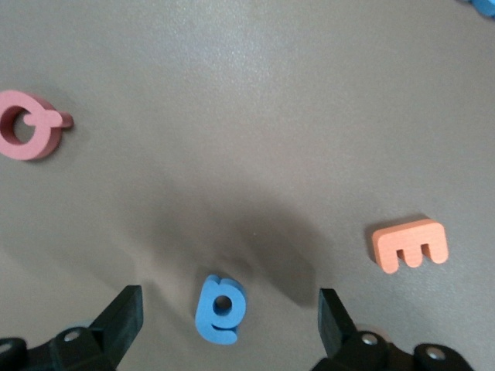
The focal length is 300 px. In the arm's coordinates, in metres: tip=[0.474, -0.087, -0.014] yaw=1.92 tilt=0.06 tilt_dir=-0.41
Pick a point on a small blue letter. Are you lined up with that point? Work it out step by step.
Small blue letter: pixel (217, 322)
Spot straight below the gripper: (231, 302)
Error right in the picture ≈ -0.005 m
Error up in the picture ≈ -0.005 m
Picture right, in the arm's axes = (cos(yaw), sin(yaw)) = (cos(1.92), sin(1.92)) = (-0.342, 0.940)
Picture up, in the arm's axes = (-sin(yaw), cos(yaw)) = (-0.940, -0.342)
Move = error right × picture right + error up × picture up = -0.005 × (-0.342, 0.940) + (-0.005) × (-0.940, -0.342) = (0.006, -0.003) m
Goal = tip + move = (0.474, -0.087) + (0.006, -0.003) = (0.480, -0.090) m
Length of the move = √(0.006² + (-0.003)²) = 0.007 m
Lined up (within 0.02 m)? 0.007 < 0.02, so yes
